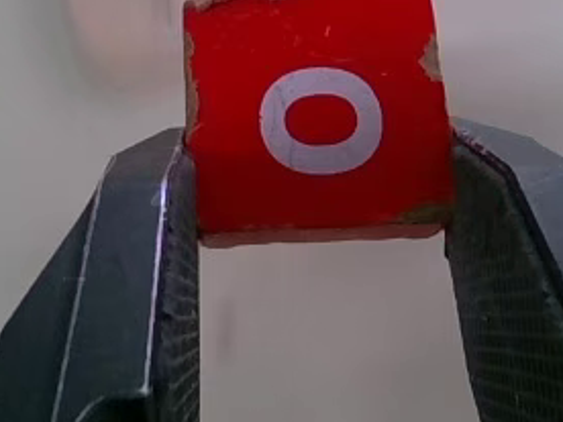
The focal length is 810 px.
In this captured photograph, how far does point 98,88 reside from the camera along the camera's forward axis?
0.484ft

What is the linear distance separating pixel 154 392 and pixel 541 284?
3.2 centimetres

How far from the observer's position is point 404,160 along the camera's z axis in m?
0.095

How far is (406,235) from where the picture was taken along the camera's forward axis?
0.099 meters

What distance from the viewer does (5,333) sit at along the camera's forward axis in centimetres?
6.4

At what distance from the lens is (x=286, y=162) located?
9.5 centimetres

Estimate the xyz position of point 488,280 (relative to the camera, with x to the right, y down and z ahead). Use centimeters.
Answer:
(2.0, 0.7, 8.0)

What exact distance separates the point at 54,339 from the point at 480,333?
0.044 metres

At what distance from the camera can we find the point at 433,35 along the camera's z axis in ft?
0.325

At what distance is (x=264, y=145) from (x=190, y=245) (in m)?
0.016

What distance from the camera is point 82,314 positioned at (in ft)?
0.213

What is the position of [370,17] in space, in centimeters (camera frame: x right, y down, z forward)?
(1.1, -2.4, 9.9)

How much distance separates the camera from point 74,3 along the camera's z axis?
0.499ft

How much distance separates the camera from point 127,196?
0.253ft

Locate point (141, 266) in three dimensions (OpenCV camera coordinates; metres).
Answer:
(-0.012, 0.005, 0.068)
